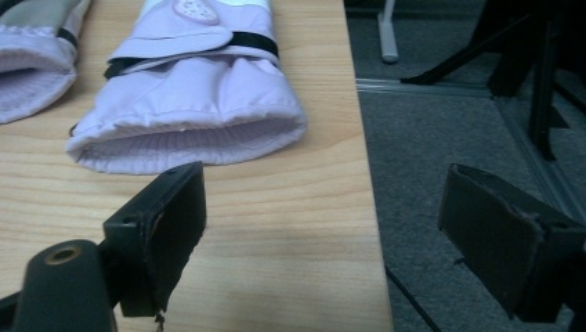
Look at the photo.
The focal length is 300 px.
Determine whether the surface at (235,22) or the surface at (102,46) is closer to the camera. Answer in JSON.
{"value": "surface at (235,22)"}
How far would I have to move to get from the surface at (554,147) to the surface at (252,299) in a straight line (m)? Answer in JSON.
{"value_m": 1.271}
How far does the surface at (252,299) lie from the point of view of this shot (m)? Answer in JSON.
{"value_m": 0.113}
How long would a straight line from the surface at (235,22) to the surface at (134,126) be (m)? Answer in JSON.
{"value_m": 0.109}
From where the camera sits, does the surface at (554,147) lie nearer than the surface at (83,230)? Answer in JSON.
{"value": false}
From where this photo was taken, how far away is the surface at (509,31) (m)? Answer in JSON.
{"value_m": 1.013}
